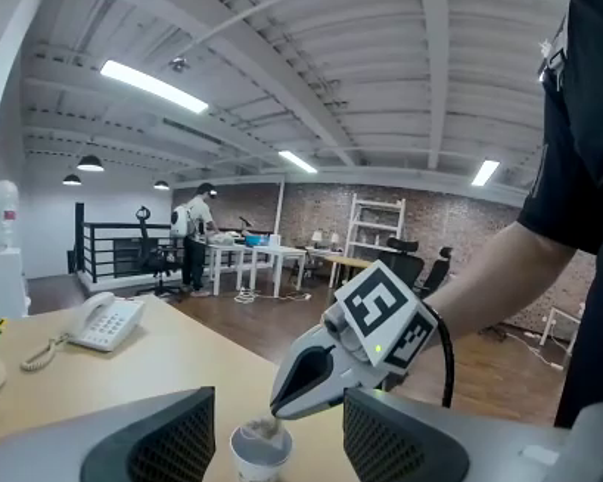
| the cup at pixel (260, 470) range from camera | 6.2 in |
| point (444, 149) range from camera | 142.6 in |
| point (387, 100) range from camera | 109.9 in |
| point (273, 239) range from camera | 154.1 in |
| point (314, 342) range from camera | 9.3 in |
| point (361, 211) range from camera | 197.5 in |
